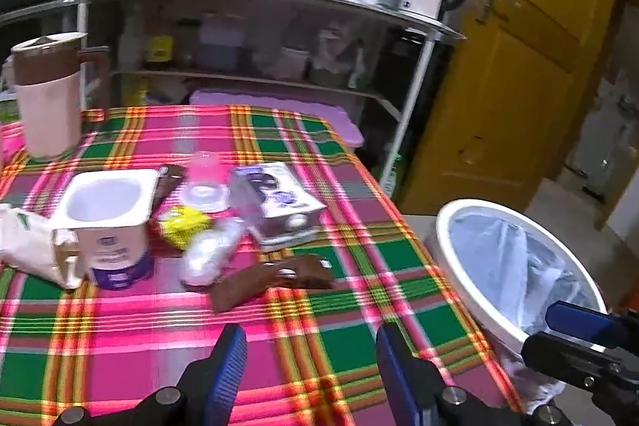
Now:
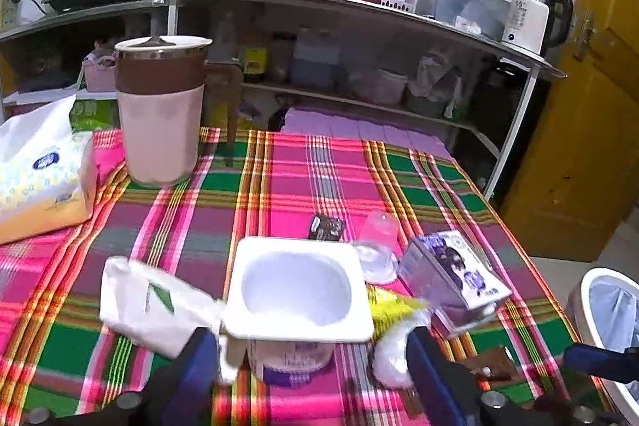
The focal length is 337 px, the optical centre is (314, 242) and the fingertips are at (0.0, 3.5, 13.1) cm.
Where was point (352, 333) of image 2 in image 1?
[129, 221]
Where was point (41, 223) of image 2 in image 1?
out of view
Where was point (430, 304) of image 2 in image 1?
[244, 222]
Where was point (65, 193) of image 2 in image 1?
out of view
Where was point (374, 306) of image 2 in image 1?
[180, 219]
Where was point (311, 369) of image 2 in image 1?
[123, 266]
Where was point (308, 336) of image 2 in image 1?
[98, 225]
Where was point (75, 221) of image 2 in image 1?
out of view
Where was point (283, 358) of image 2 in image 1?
[98, 256]
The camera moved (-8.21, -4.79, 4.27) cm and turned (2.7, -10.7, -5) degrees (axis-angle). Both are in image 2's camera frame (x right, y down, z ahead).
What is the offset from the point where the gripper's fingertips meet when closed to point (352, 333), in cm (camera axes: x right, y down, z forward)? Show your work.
Match in image 1: (129, 221)
Lens distortion: too large to triangulate
Estimated depth ≈ 13.5 cm
Right of the camera ≈ 1.6 cm
Down from the camera ≈ 3.8 cm
From the fingertips = (right, down, depth) − fingertips = (1.6, 3.8, 13.5) − (0.0, 3.5, 13.1) = (1.6, 0.3, 0.4) cm
Would the fingertips close on that exact spot? yes
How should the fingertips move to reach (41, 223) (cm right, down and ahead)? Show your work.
Match in image 1: out of view, so can't triangulate
Estimated depth ≈ 20.7 cm
Right of the camera ≈ -22.1 cm
Down from the camera ≈ -1.5 cm
From the fingertips = (right, down, depth) − fingertips = (-22.1, -1.5, 20.7) − (0.0, 3.5, 13.1) = (-22.1, -5.0, 7.6) cm
Would the fingertips close on that exact spot? no
